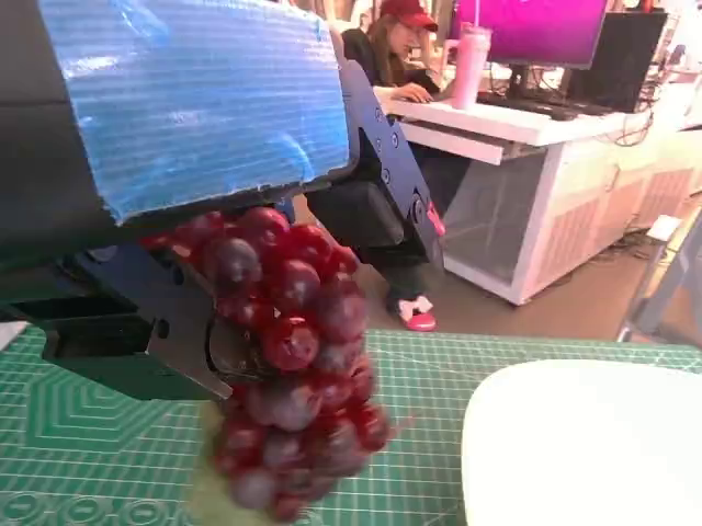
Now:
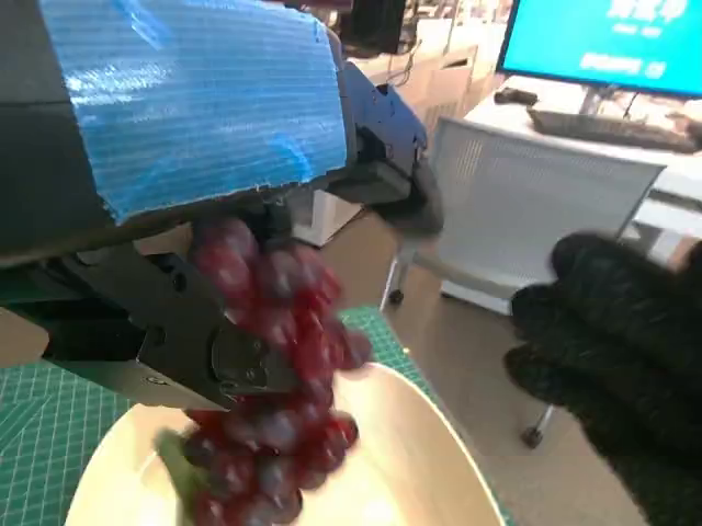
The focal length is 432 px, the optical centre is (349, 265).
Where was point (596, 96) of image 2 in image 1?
out of view
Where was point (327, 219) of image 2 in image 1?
[530, 277]
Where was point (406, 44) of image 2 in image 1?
[645, 101]
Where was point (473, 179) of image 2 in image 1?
out of view
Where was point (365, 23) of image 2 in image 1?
[599, 80]
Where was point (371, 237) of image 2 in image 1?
[575, 305]
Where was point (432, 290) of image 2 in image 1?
hidden
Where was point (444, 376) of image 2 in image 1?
hidden
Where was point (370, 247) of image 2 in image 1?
[574, 315]
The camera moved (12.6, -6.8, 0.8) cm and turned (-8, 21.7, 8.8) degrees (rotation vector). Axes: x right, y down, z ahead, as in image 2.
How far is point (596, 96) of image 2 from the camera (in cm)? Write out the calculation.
Same point in image 1: out of view, so can't triangulate
Depth ≈ 126.7 cm
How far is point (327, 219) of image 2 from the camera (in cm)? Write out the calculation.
Same point in image 1: (530, 277)
Lens distortion: small
With the camera's turn undone = (530, 277) rotated by (8, -21.7, -8.8) degrees = (353, 204)
Shift in x = 353 − 327 = 26 px
Pixels from centre = 353 − 349 = 4 px
Depth = (focal length × move right − pixels from centre × move ahead) ÷ shift = (432 × 12.6 − 4 × 0.8) ÷ 26 = (5443.2 − 3.2) ÷ 26 = 5440 ÷ 26 = 209.2 cm
